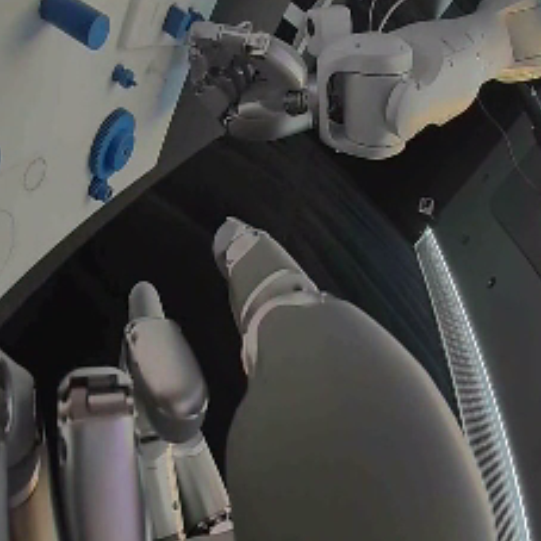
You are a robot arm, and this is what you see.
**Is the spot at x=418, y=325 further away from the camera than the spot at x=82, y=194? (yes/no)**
Yes.

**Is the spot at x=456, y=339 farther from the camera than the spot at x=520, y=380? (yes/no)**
Yes.

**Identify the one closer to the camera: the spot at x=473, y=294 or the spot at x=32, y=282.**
The spot at x=32, y=282.

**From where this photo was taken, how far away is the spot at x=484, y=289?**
2.24 meters.

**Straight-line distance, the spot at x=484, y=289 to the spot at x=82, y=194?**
2.71 meters.

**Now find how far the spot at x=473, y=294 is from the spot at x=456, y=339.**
0.34 meters.

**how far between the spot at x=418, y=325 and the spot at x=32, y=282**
2.27 meters.

